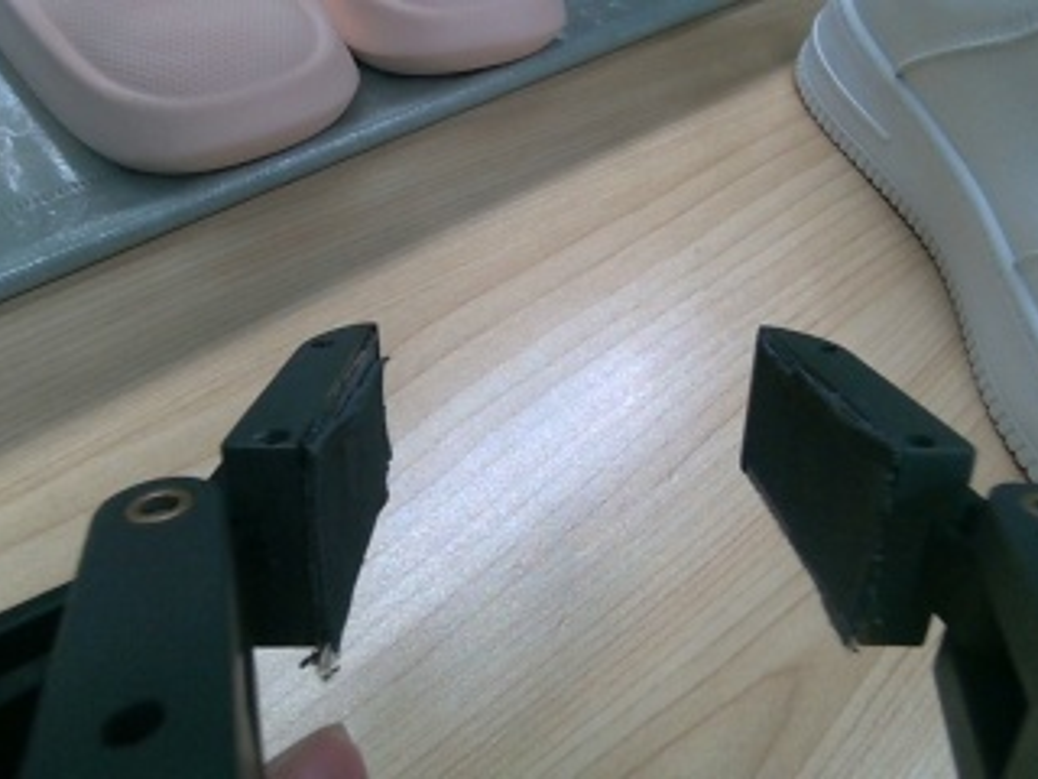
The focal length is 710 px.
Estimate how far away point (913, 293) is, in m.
0.24
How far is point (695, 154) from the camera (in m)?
0.26
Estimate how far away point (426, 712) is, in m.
0.15
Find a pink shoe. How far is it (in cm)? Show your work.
Location: (189, 86)
Endpoints: (30, 86), (355, 86)
Span in the image = 355 − 30 = 325 px
Actual span ≈ 9.4 cm
Depth = focal length × actual span / span in the image = 710 × 9.4 / 325 = 20.5 cm
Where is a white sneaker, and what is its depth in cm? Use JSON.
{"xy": [1016, 108], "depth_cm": 20.2}
